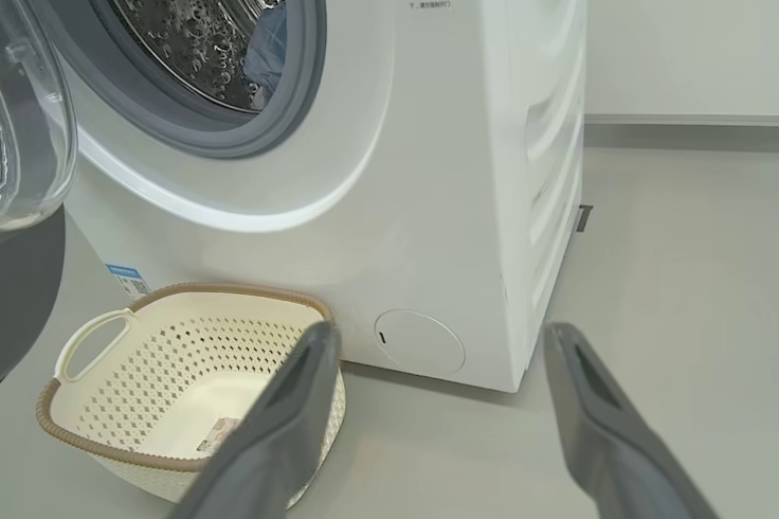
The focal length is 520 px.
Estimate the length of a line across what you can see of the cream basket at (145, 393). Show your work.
True span: about 24.6 cm
Endpoints: (93, 456), (235, 286)
Span in pixels = sqrt((235 - 93)^2 + (456 - 286)^2) = 222 px
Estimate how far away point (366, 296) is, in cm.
57.1
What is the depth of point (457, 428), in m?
0.617
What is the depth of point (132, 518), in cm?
59.0
